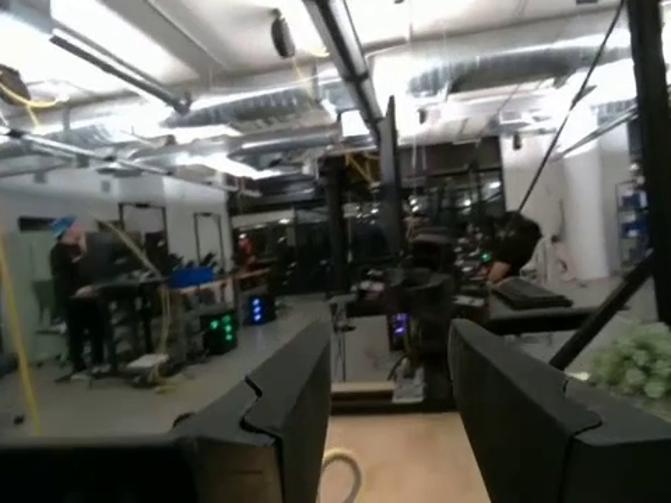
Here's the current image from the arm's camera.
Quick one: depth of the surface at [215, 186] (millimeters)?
5872 millimeters

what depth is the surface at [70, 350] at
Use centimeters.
446.0 centimeters

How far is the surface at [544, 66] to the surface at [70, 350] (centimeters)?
543.8 centimeters

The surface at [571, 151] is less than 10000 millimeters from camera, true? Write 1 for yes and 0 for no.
1

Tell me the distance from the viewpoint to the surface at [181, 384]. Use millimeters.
4138 millimeters

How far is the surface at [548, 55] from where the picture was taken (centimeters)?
424.8 centimeters

